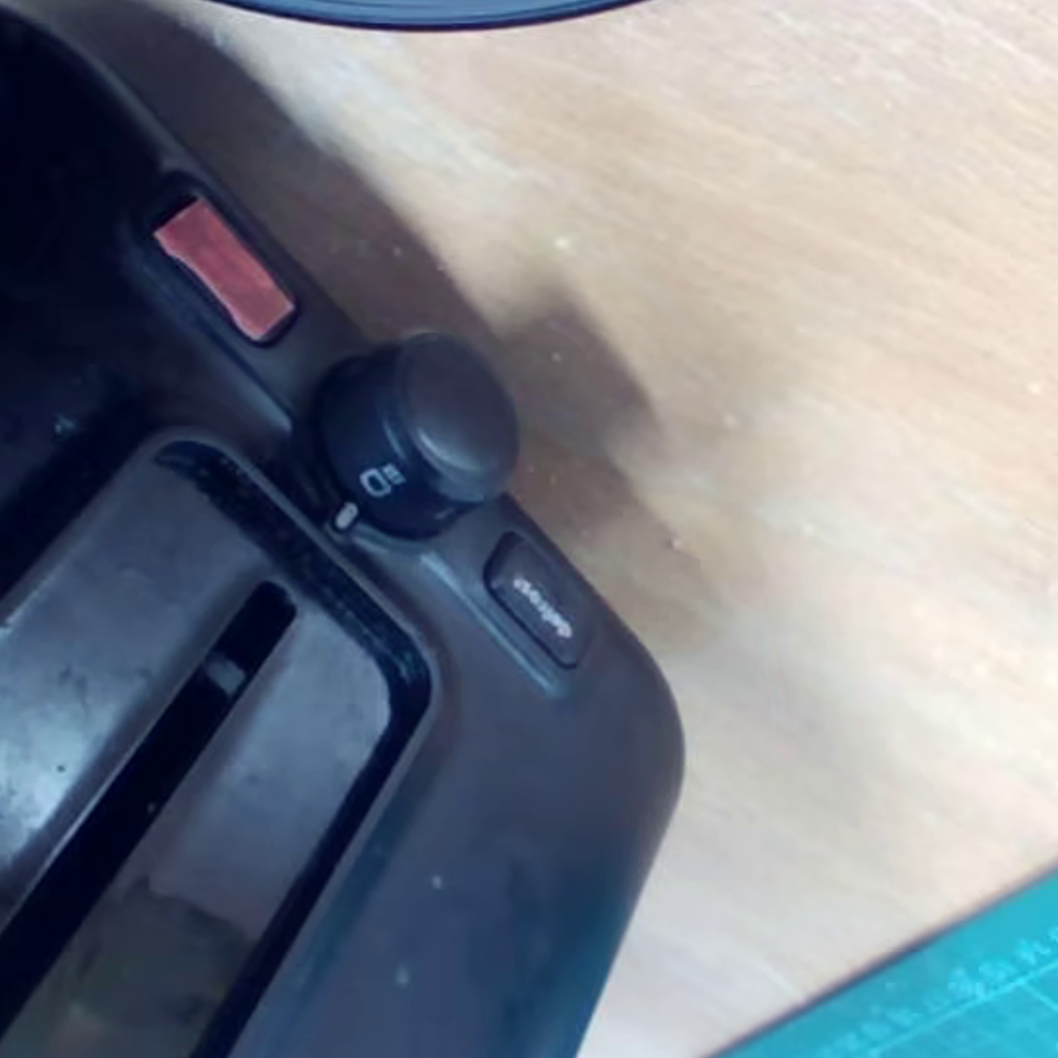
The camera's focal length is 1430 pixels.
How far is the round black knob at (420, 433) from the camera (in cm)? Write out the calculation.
Actual size ≈ 3.8 cm
Edge pixels: (334, 477), (506, 391)
Size in the image = √((506 − 334)² + (477 − 391)²) = 192 px
Distance = focal length × actual size ÷ size in the image = 1430 × 3.8 ÷ 192 = 28.3 cm
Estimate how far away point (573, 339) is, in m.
0.323
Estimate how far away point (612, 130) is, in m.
0.284
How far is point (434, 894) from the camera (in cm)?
26.5
